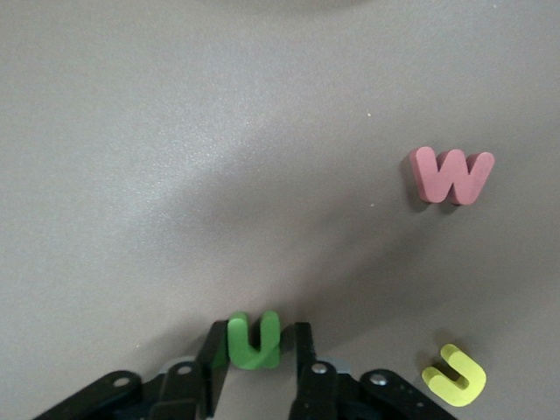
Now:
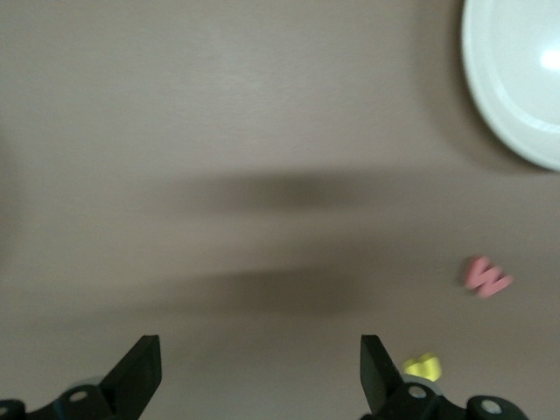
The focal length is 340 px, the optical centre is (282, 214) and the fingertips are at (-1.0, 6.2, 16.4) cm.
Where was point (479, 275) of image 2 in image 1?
[433, 178]
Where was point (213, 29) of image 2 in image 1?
out of view
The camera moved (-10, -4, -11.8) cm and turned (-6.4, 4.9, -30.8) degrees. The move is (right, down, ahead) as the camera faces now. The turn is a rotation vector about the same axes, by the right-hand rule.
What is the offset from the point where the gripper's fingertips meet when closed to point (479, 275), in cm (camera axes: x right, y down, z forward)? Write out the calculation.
Match in image 1: (433, 178)
Lens distortion: small
With the camera's turn undone = (433, 178) rotated by (6.4, -4.9, 30.8) degrees = (408, 216)
Shift in x = 408 − 479 = -71 px
Pixels from centre = 408 − 282 = 126 px
Depth = (focal length × move right − pixels from centre × move ahead) ÷ shift = (340 × (-10) − 126 × (-11.8)) ÷ (-71) = (-3400 − (-1486.8)) ÷ (-71) = -1913.2 ÷ (-71) = 26.9 cm
Right of the camera = (x − centre x) × depth ÷ focal length = (479 − 282) × 26.9 ÷ 340 = 15.6 cm
Down from the camera = (y − centre y) × depth ÷ focal length = (275 − 214) × 26.9 ÷ 340 = 4.8 cm
Offset = (right, down, depth) − fingertips = (15.6, 4.8, 26.9) − (-1.0, 6.2, 16.4) = (16.6, -1.4, 10.5) cm
Between the fingers? no
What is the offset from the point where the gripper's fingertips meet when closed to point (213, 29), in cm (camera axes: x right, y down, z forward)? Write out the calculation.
Match in image 1: out of view, so can't triangulate
Depth by eye ≈ 22.6 cm
Right of the camera ≈ -4.7 cm
Down from the camera ≈ -12.4 cm
Offset = (right, down, depth) − fingertips = (-4.7, -12.4, 22.6) − (-1.0, 6.2, 16.4) = (-3.7, -18.6, 6.2) cm
Between the fingers? no
